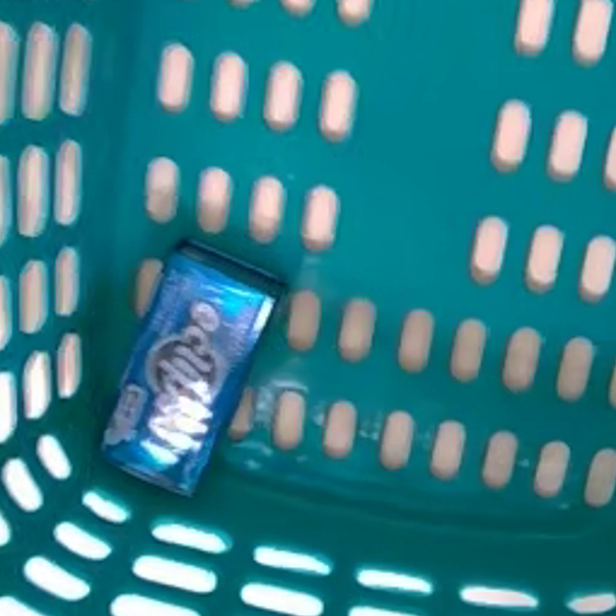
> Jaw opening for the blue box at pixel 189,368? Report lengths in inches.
The blue box at pixel 189,368: about 1.5 in.
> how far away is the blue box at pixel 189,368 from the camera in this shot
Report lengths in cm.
Roughly 30.3 cm from the viewpoint.
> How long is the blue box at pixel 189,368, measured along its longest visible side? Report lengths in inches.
Best guess, 3.2 in.
